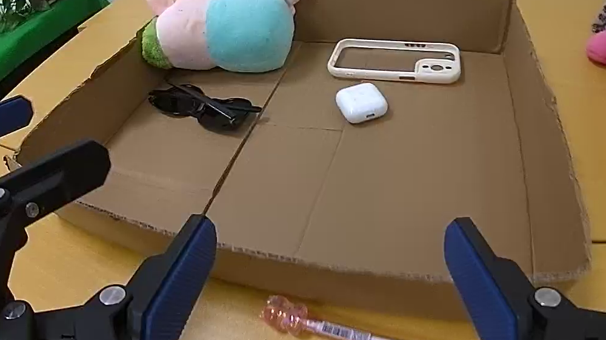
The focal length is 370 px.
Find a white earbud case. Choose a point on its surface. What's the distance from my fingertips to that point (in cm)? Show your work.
Where the fingertips would meet: pixel (332, 221), depth ≈ 12.9 cm
White earbud case: pixel (360, 104), depth ≈ 34.6 cm
Ahead = object depth - fingertip depth = 34.6 - 12.9 = 21.7 cm
Right of the fingertips ≈ 2.8 cm
Down from the fingertips ≈ -5.0 cm
Distance = √(ahead² + right² + down²) = √(21.7² + 2.8² + (-5.0)²) = 22.4 cm
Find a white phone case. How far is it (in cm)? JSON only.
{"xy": [439, 71], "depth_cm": 39.5}
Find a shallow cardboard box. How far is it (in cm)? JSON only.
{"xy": [539, 124], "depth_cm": 25.7}
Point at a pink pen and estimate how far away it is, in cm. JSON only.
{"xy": [363, 336], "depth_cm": 19.6}
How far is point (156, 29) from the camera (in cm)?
39.9
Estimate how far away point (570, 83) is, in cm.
38.1
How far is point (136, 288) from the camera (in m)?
0.074
